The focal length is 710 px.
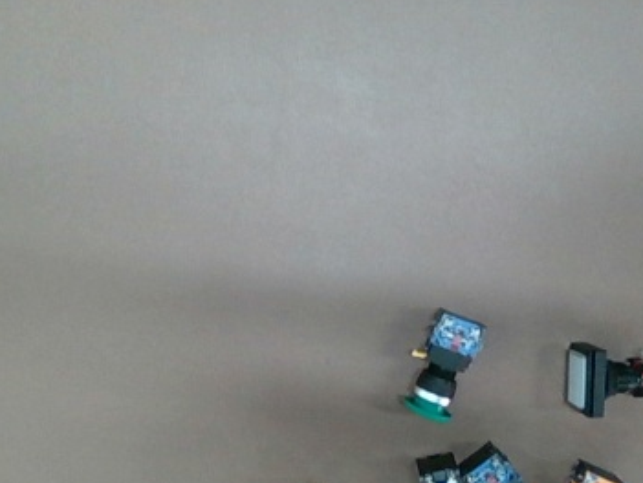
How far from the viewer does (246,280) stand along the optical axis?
1.763 feet

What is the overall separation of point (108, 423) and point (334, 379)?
0.180 meters

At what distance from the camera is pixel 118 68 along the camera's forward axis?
0.532 meters

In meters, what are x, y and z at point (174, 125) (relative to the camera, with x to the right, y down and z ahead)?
(-0.107, -0.085, 0.532)

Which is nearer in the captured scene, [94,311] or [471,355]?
[471,355]

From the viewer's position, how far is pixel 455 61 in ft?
1.697

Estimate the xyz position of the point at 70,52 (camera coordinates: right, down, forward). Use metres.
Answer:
(-0.183, -0.138, 0.533)

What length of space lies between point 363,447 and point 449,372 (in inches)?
3.65

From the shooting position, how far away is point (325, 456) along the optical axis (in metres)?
0.544

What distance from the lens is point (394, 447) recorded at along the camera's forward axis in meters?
0.540

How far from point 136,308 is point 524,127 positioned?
320 millimetres

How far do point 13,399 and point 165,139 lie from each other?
0.236 meters

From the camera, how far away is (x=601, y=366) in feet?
1.625

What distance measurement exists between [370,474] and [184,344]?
6.94 inches

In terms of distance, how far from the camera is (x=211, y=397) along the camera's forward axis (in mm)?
545

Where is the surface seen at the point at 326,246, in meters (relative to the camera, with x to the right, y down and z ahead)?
(0.005, 0.004, 0.532)

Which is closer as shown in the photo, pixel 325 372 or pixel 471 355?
pixel 471 355

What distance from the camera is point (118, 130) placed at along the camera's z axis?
1.755 feet

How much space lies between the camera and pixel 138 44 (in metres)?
0.530

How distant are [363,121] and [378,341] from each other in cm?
16.4
